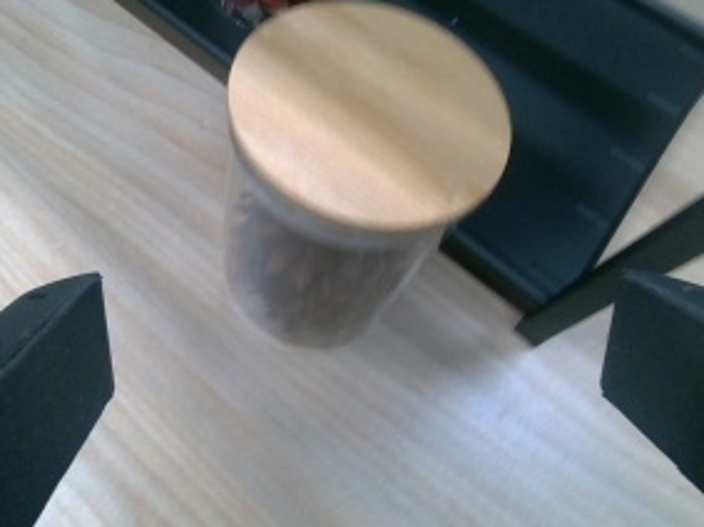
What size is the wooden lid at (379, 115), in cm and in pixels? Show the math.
Physical span ≈ 6.6 cm
Opposite edges: (232, 115), (508, 115)
Span in the image = 508 - 232 = 276 px
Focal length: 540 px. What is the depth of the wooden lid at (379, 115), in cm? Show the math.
Depth = focal length · physical span / span in the image = 540 · 6.6 / 276 = 12.9 cm
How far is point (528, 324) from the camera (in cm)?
19.2
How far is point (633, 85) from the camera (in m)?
0.25
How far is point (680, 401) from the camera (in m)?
0.07
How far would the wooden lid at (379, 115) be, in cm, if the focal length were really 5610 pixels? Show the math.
Depth = focal length · physical span / span in the image = 5610 · 6.6 / 276 = 134.2 cm
